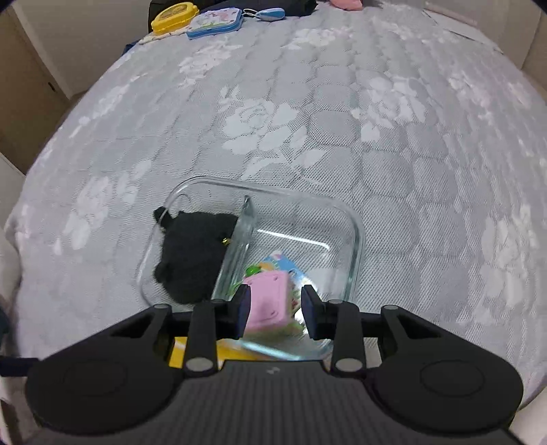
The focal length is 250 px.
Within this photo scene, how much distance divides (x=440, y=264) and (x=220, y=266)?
22.7 centimetres

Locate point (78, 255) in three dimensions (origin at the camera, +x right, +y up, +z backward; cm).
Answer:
(-27.2, -3.3, -27.8)

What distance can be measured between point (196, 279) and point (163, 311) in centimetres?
12.3

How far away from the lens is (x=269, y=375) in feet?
0.18

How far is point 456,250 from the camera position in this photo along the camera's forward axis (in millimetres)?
235

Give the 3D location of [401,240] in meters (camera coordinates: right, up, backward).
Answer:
(0.137, -0.009, -0.249)

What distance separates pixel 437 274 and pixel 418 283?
0.03 m

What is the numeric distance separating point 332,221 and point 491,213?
22.8 cm

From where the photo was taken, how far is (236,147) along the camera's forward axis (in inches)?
12.67

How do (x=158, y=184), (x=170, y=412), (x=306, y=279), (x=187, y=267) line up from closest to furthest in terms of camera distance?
(x=170, y=412), (x=187, y=267), (x=306, y=279), (x=158, y=184)

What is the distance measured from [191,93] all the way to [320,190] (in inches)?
11.85

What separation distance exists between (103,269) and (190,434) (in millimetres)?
306

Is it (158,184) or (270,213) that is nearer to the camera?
(270,213)

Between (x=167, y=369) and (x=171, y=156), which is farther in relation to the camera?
(x=171, y=156)

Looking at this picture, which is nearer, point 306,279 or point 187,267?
point 187,267

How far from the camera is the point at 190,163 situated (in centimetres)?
31.9

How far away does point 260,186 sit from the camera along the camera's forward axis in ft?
0.95

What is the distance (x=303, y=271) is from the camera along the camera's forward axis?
248mm

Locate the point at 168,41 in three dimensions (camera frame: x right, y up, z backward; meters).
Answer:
(-0.306, 0.549, -0.536)

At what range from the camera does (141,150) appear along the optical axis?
34.2 centimetres

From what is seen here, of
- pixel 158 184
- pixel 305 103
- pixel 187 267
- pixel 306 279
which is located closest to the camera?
pixel 187 267

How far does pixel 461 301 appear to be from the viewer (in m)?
0.21

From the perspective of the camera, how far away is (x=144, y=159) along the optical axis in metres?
0.33
